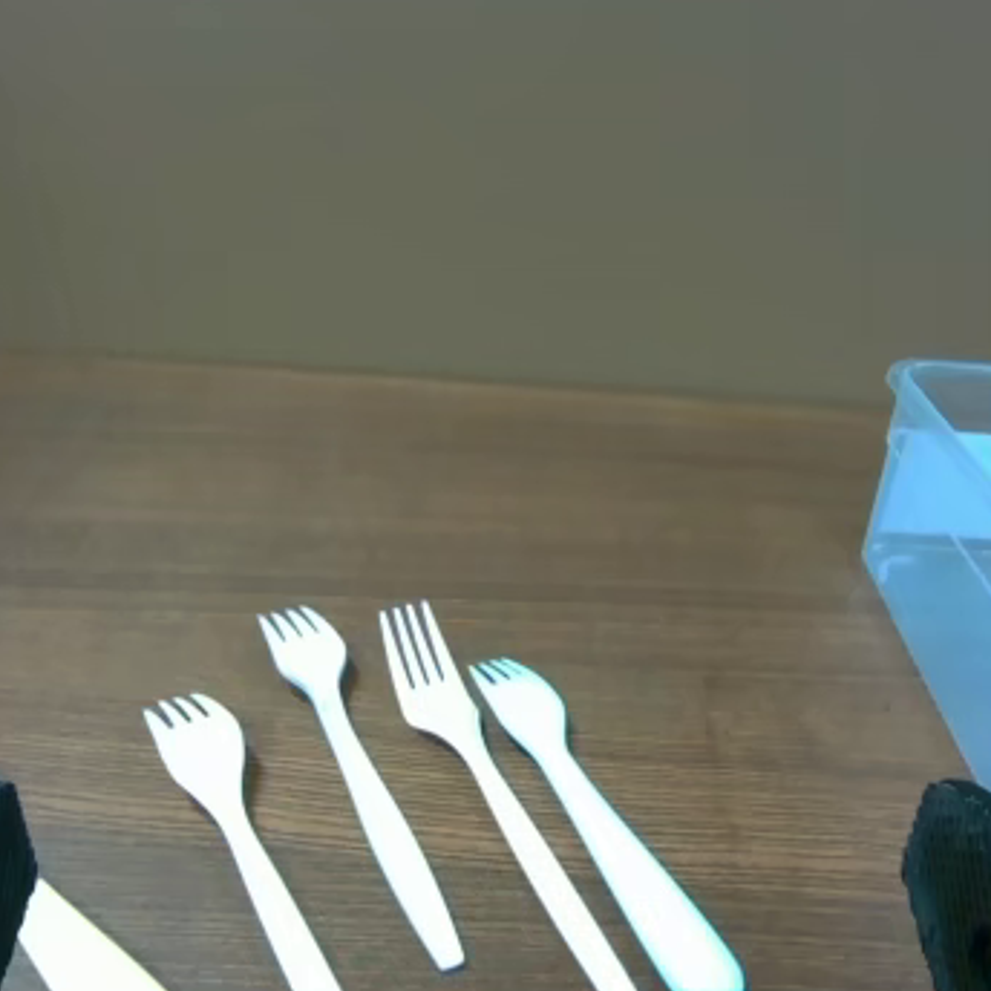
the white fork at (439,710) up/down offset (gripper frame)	6 inches down
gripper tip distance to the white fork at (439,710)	10 inches
